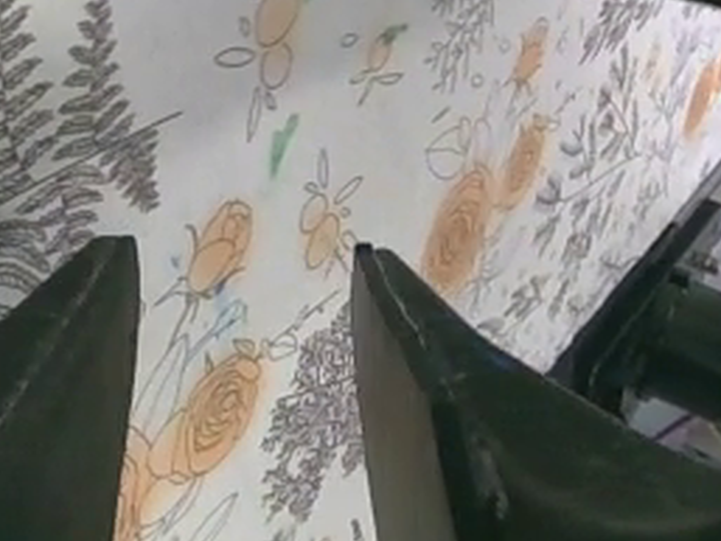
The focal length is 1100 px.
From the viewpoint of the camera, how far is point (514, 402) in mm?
93

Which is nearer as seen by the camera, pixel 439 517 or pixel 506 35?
pixel 439 517

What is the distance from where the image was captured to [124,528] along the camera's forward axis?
20.9 cm

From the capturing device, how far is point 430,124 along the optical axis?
265mm

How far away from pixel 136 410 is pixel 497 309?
7.25 inches

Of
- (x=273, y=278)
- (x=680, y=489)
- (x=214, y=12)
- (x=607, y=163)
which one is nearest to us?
(x=680, y=489)

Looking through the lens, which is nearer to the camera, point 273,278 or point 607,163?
point 273,278

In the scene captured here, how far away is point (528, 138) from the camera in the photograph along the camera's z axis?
0.329 metres

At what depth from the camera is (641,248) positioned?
51.9 cm

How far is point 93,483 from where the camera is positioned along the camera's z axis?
11.8cm

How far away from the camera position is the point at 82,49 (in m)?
0.150

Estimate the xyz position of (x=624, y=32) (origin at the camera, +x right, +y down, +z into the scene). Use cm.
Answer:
(8.9, -8.1, 37.6)

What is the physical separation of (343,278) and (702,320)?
345 mm

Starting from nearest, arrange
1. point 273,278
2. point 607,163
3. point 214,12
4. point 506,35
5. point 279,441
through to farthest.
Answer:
point 214,12, point 273,278, point 279,441, point 506,35, point 607,163

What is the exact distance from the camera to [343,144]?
0.755 ft

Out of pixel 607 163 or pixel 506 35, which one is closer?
pixel 506 35

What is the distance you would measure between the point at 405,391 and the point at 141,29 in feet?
0.272

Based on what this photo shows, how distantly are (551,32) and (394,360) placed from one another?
226mm

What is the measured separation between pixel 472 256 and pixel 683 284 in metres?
0.273

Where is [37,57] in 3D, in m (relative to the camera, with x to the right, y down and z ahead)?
(-0.044, -0.029, 0.144)

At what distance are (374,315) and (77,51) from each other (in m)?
0.060

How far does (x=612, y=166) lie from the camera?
0.425 metres

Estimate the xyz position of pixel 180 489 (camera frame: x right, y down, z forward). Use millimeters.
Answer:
(-36, 43, 223)
